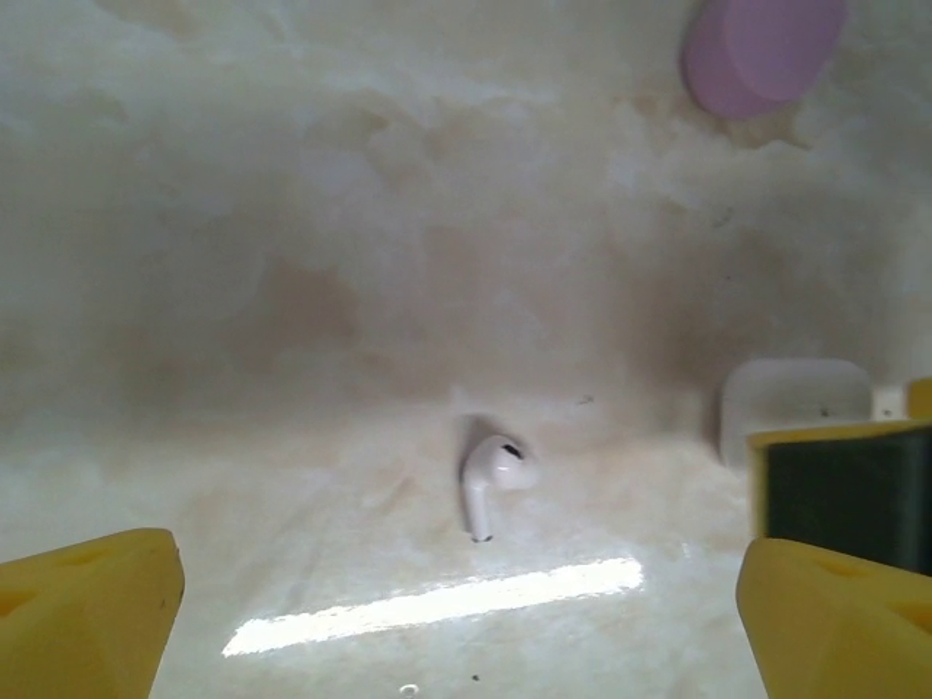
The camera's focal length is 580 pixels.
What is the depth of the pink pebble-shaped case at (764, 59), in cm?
18.5
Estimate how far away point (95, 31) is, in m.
0.145
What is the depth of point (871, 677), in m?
0.066
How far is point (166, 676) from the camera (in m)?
0.152
